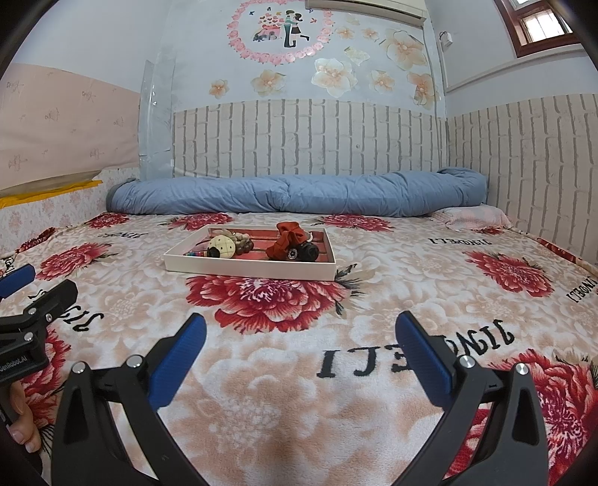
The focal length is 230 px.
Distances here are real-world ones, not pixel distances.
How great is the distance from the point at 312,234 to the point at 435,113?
1.354m

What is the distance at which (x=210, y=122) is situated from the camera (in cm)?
121.7

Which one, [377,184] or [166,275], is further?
[377,184]

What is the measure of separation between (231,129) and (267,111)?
0.245 metres

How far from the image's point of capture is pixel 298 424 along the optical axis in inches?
5.53

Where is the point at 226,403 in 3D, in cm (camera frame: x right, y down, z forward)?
(-6.3, 13.6, 15.7)

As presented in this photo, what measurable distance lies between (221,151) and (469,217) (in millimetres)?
1392

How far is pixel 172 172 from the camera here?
1300mm

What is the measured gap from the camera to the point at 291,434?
0.426 feet

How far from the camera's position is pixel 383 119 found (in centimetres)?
121.1

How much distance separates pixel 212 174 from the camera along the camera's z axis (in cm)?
132.5

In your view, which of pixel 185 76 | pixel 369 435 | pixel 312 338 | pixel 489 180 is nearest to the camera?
pixel 369 435

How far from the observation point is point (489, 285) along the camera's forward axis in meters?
0.341

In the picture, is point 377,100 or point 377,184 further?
point 377,100

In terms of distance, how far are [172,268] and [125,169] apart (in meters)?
1.169

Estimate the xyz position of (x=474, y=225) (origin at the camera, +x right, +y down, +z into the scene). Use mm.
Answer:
(752, -86, 781)

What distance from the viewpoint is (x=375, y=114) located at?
1201mm

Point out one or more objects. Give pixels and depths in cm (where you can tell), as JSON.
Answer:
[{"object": "rust-red scrunchie", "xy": [288, 237], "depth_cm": 44.2}, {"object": "black hair tie", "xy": [308, 253]}]
